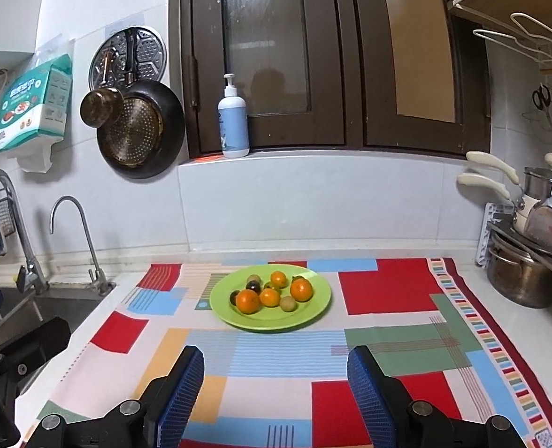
What's the z-distance of point column 96, row 439 from the camera? Report lengths in cm. -> 5.2 centimetres
Based on this photo, what's the distance between point column 96, row 439 and point column 489, row 334? Report lengths in cm. -> 53.5 centimetres
Depth-wise, which is further back, point column 480, row 321 or point column 312, row 164? -> point column 312, row 164
